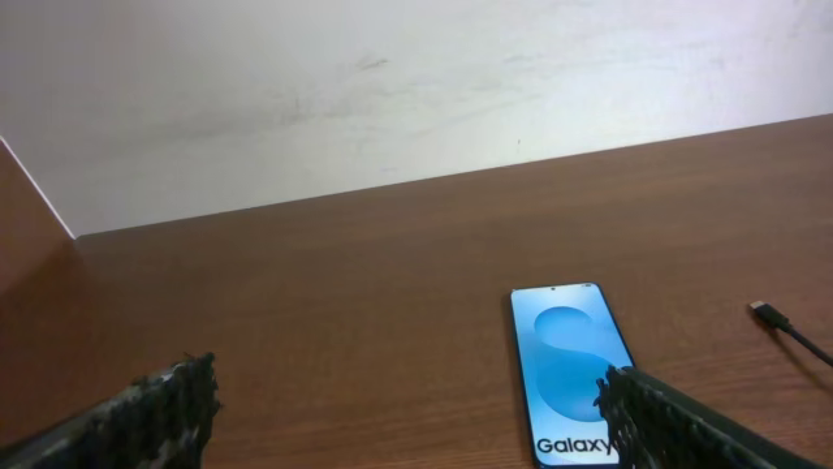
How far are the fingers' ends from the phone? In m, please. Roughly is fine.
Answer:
0.25 m, roughly.
